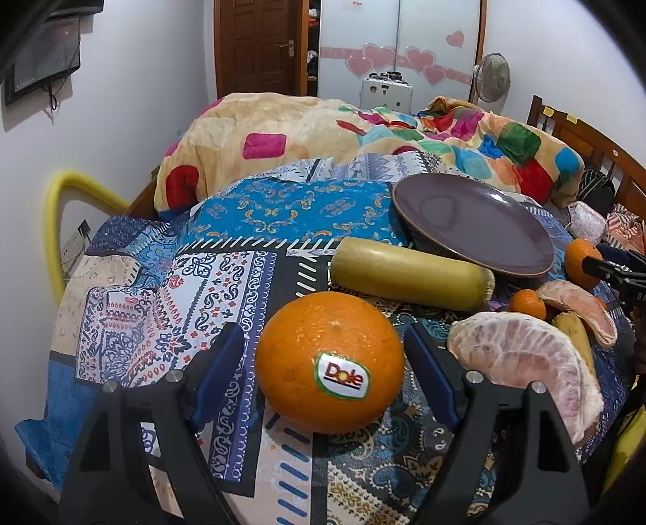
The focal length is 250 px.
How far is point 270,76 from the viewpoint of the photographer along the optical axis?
1.936 m

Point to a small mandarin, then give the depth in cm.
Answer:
(527, 304), 13.1 cm

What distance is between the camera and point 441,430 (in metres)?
0.099

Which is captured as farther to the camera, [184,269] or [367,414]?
[184,269]

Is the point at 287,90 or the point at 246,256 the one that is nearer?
the point at 246,256

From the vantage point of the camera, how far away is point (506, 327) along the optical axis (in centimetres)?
11.2

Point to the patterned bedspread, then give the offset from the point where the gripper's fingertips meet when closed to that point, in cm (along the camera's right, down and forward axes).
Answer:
(226,291), offset (-7.0, -1.2, 4.0)

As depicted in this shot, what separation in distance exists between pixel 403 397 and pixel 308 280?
0.104 m

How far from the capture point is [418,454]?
0.090 meters

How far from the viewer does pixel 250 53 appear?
173.6cm

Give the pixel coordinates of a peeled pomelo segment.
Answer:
(529, 360)

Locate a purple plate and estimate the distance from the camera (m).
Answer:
[472, 222], 0.236 m

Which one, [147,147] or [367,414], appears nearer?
[367,414]

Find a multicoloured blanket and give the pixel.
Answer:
[363,133]

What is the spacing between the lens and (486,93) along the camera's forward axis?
118.7cm

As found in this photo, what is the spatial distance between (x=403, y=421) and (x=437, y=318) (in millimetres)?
77

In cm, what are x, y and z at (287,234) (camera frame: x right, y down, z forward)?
(-3.2, -2.4, 22.0)

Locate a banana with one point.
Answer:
(573, 335)

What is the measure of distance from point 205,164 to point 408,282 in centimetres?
53.4

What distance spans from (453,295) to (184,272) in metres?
0.204

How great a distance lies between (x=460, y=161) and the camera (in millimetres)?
525

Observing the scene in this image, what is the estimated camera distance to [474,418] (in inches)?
1.95

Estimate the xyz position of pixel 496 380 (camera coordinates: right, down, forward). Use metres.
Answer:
(0.093, 0.064, 0.098)
